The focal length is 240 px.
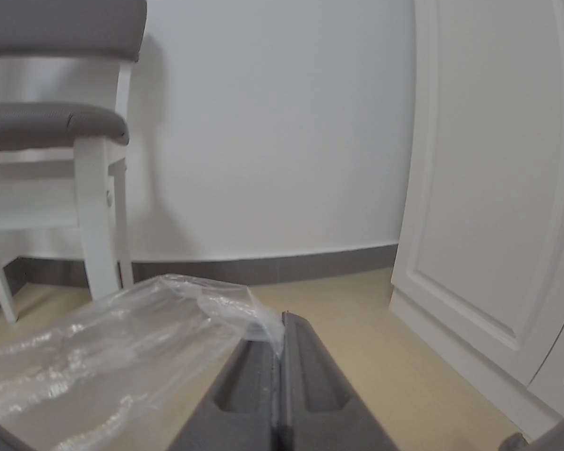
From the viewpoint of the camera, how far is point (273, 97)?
58.5cm

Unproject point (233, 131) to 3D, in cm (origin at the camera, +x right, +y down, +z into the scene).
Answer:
(-12.4, -23.9, 58.8)

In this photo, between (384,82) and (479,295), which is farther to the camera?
(384,82)

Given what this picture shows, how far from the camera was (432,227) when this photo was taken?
1.562 feet

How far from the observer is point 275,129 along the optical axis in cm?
61.6

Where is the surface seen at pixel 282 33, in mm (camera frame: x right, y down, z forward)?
(5, -509, 531)

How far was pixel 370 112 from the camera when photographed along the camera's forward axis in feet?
2.216

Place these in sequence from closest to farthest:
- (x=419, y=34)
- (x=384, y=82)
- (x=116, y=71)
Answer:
1. (x=419, y=34)
2. (x=116, y=71)
3. (x=384, y=82)

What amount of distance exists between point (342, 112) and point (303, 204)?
29.3cm

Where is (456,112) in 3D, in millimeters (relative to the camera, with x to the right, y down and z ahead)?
(340, -206, 378)

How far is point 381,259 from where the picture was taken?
0.860m

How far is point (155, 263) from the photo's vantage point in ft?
2.071

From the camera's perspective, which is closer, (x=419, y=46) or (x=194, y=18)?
(x=419, y=46)

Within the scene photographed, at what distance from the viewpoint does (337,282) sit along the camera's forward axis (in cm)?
78.9

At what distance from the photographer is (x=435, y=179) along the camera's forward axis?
0.455 meters

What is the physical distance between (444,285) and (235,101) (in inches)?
25.40

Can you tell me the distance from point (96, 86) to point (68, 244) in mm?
434

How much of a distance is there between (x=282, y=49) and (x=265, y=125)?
0.716ft

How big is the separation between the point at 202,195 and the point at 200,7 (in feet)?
1.643

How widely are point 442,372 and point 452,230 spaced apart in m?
0.299

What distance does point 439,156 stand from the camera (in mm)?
436

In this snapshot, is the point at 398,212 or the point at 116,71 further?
the point at 398,212

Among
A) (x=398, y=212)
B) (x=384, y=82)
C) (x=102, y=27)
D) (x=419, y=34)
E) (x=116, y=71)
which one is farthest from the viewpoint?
(x=398, y=212)
